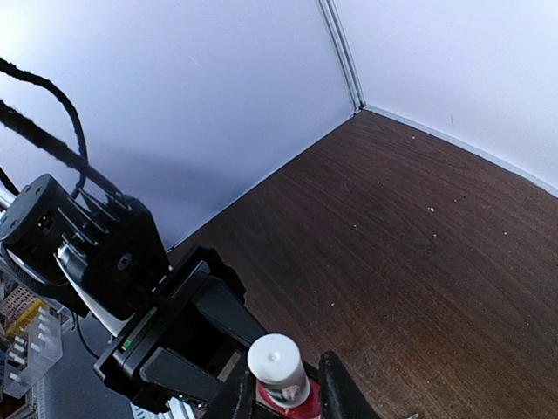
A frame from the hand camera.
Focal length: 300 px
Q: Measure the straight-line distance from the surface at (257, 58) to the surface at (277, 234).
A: 398 millimeters
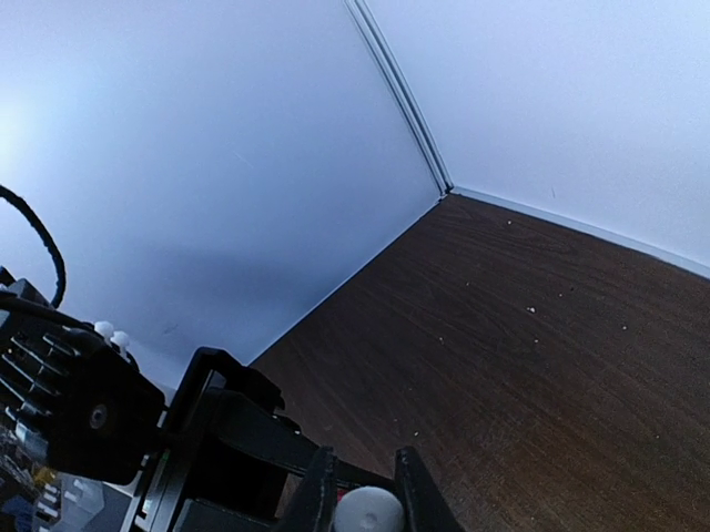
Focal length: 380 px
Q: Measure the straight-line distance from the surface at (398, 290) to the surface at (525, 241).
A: 241 millimeters
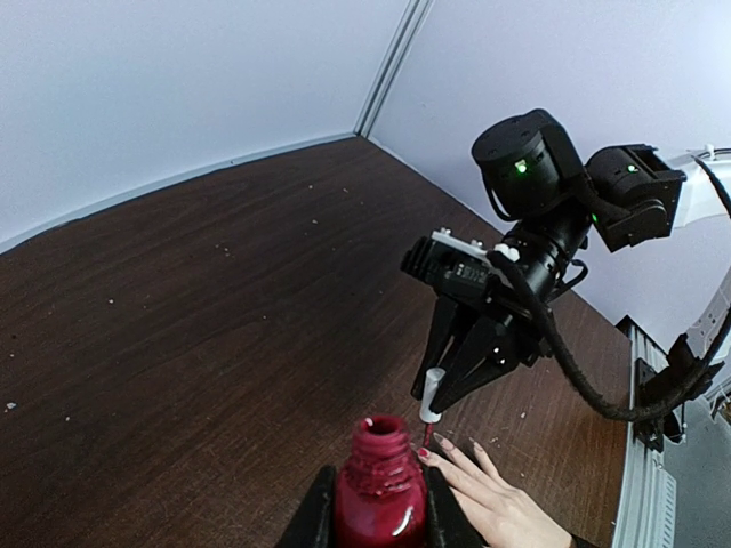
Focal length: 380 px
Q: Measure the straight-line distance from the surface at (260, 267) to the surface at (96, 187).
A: 237 millimeters
